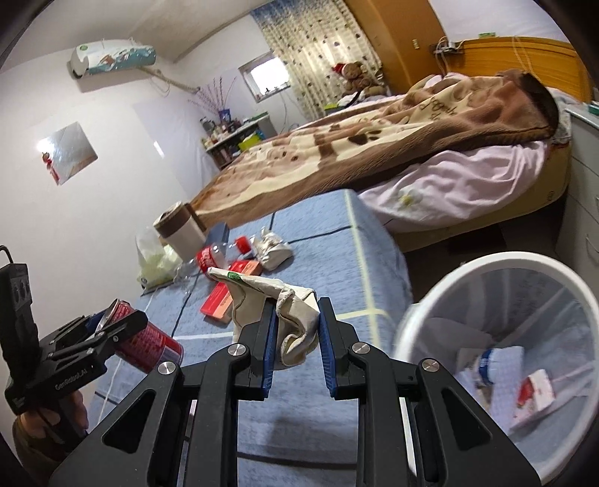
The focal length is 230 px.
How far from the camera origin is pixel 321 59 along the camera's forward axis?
6.087ft

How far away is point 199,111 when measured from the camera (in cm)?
230.9

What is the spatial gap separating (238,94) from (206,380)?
2.951 m

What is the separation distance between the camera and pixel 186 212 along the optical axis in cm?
47.9

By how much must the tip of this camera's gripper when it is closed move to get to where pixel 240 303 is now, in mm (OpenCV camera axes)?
(-32, -4, 1)

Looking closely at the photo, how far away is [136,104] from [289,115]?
1696 millimetres

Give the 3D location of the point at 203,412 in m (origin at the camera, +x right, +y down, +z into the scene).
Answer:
(-0.025, 0.045, 0.048)

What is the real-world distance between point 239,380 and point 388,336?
17.7 centimetres

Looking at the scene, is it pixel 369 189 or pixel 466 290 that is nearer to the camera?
pixel 466 290

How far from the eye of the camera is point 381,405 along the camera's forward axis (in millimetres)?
50

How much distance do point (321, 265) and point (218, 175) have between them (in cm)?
126.4

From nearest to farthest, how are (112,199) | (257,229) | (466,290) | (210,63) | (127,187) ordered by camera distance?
1. (466,290)
2. (257,229)
3. (112,199)
4. (127,187)
5. (210,63)

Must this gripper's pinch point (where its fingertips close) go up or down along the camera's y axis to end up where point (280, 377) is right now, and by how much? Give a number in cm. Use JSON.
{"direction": "down", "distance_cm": 9.1}

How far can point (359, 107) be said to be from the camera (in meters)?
1.290

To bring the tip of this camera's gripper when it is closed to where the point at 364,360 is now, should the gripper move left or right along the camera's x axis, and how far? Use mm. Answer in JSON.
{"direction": "right", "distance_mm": 23}

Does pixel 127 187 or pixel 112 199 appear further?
pixel 127 187

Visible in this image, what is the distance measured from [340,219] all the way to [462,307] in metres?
0.226

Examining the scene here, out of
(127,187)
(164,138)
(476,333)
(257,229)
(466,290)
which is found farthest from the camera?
(164,138)

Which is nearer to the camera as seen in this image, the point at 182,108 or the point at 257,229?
the point at 257,229

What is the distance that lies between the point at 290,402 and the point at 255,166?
1139mm

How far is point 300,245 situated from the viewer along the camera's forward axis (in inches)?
14.08

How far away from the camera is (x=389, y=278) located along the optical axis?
11.59 inches

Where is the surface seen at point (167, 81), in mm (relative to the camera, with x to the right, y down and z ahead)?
(-1427, -1893, 1798)

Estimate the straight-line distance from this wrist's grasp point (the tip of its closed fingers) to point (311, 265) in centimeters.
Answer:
18.2

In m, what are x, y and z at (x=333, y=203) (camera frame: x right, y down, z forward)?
(0.071, -0.082, 0.411)

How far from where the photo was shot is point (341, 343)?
0.265 feet

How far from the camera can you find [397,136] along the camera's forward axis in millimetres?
667
